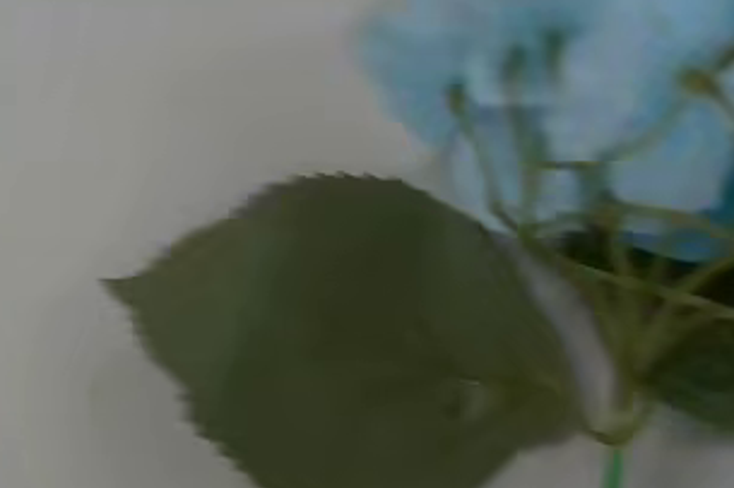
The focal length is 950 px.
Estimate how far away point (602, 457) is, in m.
0.224
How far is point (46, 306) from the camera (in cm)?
26.2
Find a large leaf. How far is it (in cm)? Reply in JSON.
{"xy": [323, 344], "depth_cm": 23.9}
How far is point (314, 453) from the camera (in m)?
0.233
